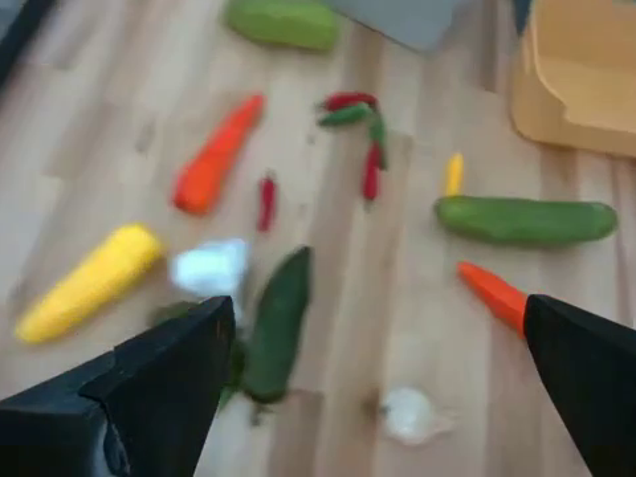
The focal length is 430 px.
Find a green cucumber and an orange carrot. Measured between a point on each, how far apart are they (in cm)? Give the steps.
Green cucumber: pixel (526, 223), depth ~ 37.6 cm
Orange carrot: pixel (199, 180), depth ~ 36.1 cm
Offset in the image plane ~ 28.4 cm
Depth offset = 37.6 - 36.1 = 1.5 cm
Total distance = sqrt(offset in the image plane**2 + depth offset**2) = sqrt(28.4**2 + 1.5**2) = 28.4 cm
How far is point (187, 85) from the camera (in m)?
0.43
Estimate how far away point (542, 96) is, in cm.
39.2
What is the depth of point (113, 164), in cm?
39.4
